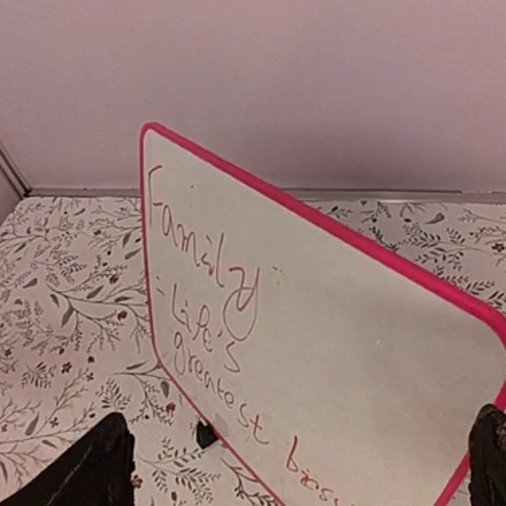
Q1. To set a cup down right next to the red handwriting at (329, 497), which side of the image should it go on, right or left?
A1. right

Q2. If one sentence says the board at (338, 367) is not left of centre and another says the board at (338, 367) is not right of centre, which sentence is correct, the second or the first?
A2. the first

Q3. If this photo were rotated 90 degrees clockwise, would the board at (338, 367) end up nearer the bottom or top?
A3. bottom

Q4. If the robot was trying to centre the red handwriting at (329, 497), did its aim overshoot to the left?
A4. yes

